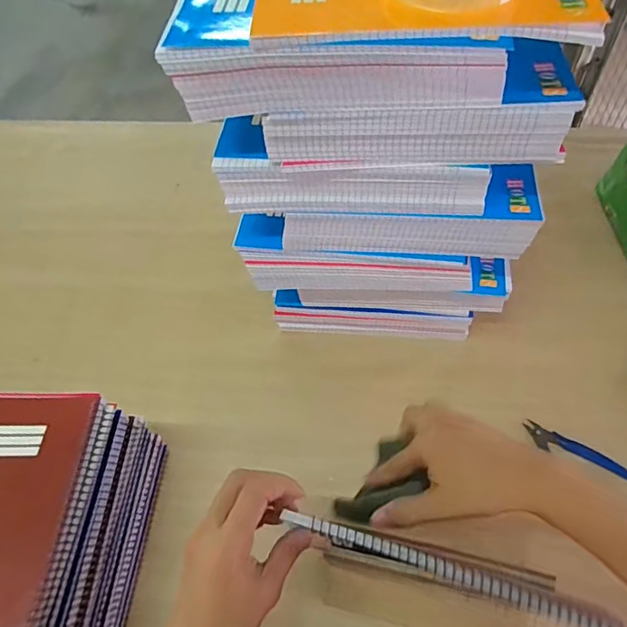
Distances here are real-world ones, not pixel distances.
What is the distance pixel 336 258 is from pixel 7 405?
34.5 centimetres

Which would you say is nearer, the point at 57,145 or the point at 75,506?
the point at 75,506

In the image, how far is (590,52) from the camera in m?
1.922

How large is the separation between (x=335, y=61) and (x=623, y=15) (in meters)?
1.944

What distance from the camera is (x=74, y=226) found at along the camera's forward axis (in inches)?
31.62

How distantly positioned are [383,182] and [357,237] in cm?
8.7

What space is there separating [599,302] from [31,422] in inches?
29.04

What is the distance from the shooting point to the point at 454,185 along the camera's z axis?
440 mm

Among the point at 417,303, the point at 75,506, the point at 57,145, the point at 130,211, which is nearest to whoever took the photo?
the point at 75,506

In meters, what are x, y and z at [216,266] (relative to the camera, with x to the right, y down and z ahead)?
(-0.140, -0.071, 0.741)

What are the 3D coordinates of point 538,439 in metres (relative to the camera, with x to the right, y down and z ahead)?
(0.265, 0.147, 0.575)

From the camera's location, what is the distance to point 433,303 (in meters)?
0.613

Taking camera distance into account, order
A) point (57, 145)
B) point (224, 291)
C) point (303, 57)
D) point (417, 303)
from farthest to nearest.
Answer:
1. point (57, 145)
2. point (224, 291)
3. point (417, 303)
4. point (303, 57)

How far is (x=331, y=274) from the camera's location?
0.579m

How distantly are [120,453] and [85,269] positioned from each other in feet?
1.165

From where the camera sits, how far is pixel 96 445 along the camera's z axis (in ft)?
1.556

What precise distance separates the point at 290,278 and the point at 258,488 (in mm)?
279

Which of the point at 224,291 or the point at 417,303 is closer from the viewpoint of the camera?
the point at 417,303

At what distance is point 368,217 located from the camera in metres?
0.492

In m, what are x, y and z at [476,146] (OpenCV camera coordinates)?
(0.139, -0.142, 0.404)

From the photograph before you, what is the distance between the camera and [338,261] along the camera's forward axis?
559 mm

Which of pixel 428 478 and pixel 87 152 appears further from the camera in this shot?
pixel 87 152

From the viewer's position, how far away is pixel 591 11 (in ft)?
1.050
